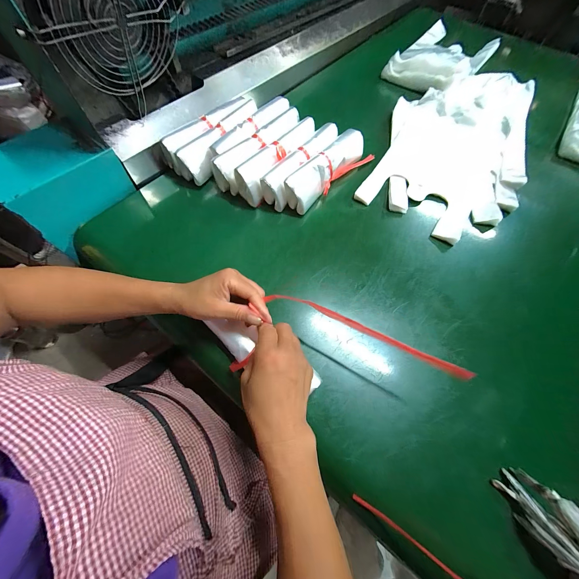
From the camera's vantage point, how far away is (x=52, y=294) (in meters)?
0.279

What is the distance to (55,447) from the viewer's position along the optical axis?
0.180 meters

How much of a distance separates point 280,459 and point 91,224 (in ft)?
1.631

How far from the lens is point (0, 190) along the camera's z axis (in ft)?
1.115

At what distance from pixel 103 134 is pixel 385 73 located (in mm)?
683

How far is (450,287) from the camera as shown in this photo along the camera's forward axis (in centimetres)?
39.9

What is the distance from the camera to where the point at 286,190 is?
0.433 meters

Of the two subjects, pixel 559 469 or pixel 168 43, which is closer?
pixel 559 469

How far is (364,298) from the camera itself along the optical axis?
386 mm

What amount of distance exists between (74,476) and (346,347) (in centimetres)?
29.8

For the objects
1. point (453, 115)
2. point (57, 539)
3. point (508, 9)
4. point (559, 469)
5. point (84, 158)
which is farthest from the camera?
point (508, 9)

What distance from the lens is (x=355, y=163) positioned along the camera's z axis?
489 millimetres

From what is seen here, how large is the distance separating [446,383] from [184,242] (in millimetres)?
478

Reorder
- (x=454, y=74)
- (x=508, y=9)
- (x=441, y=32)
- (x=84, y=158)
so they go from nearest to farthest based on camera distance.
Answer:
(x=84, y=158)
(x=454, y=74)
(x=441, y=32)
(x=508, y=9)

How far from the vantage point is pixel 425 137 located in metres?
0.511

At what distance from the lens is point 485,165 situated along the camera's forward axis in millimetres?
492

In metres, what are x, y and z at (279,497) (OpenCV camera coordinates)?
(-0.008, 0.182, 0.213)

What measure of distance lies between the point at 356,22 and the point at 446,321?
83.5 centimetres

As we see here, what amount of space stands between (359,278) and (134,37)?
1.543ft

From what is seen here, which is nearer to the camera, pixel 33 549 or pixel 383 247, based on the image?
pixel 33 549

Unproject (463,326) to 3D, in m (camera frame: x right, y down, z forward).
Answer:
(0.264, 0.056, 0.371)

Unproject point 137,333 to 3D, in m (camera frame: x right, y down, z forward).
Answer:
(-0.634, 0.183, 1.021)

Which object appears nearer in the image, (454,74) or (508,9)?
(454,74)
